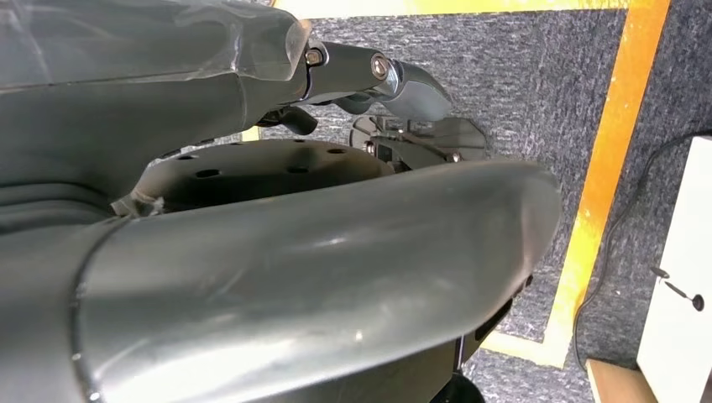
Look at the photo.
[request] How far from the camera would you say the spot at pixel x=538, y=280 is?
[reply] 27.1 in.
